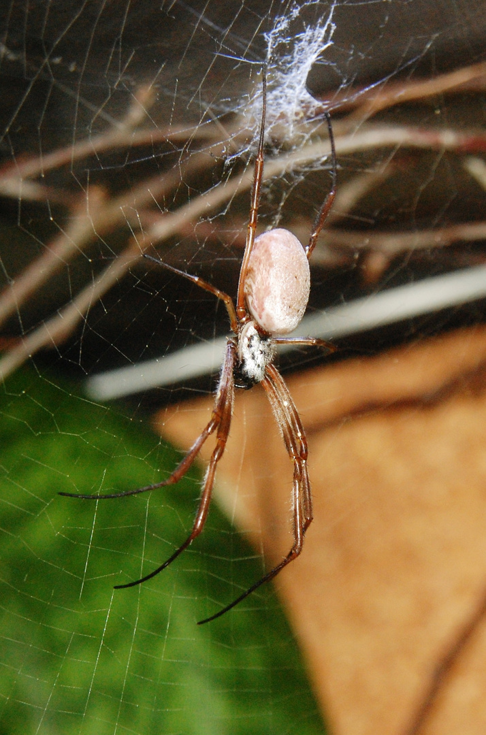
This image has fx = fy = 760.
### I need the length of the golden orb weaver spider seen at (254, 359). I need it in cm.
10.3

### At what distance from the camera does the golden orb weaver spider seen at (254, 359) appear? I need it in cm.
14.9

